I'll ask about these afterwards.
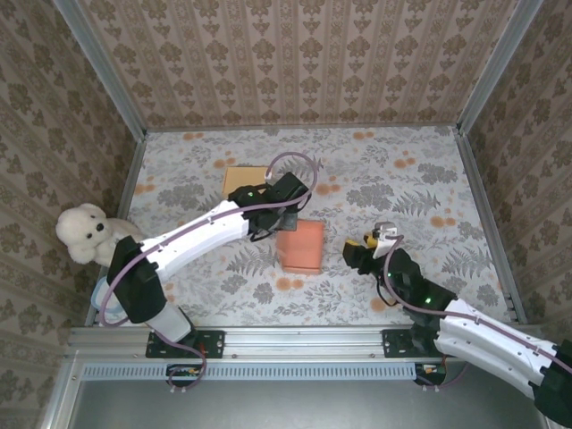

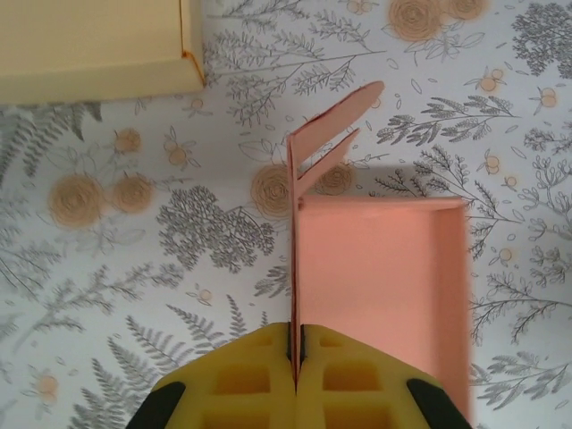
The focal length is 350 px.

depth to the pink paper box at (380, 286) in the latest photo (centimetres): 24.4
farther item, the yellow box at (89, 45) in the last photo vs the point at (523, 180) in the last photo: point at (523, 180) in the last photo
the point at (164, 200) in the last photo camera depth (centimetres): 25.3
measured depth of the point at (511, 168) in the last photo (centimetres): 26.0
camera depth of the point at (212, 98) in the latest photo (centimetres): 25.9
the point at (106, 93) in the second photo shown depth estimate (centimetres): 24.8
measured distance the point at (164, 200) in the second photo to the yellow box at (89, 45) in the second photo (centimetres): 10.9
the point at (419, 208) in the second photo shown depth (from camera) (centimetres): 24.3
